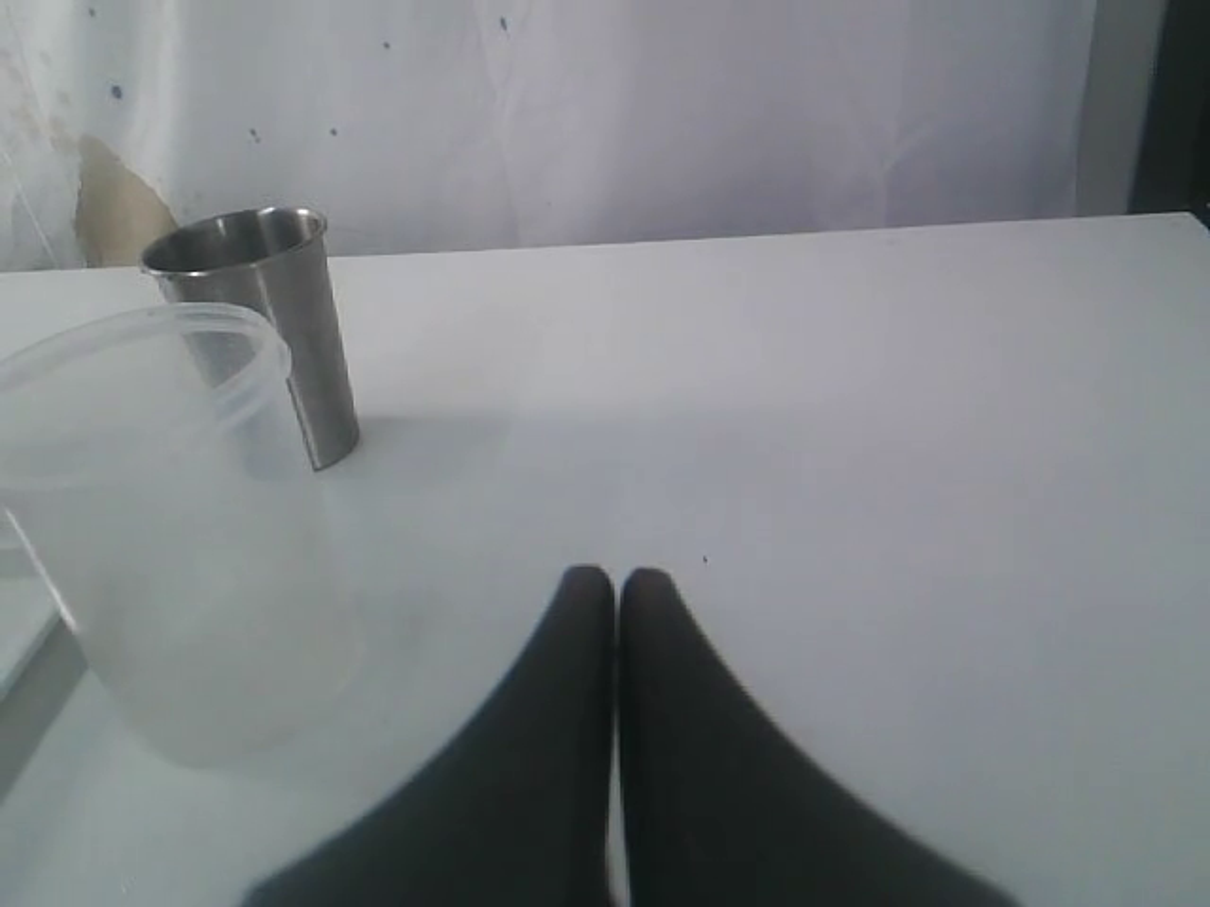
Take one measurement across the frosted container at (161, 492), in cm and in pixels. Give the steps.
True span ≈ 15.0 cm
Opposite edges: (117, 316), (225, 758)
Span in pixels = sqrt((225 - 117)^2 + (758 - 316)^2) = 455 px
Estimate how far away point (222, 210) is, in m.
0.801
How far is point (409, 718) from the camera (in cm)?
32.5
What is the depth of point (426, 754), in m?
0.310
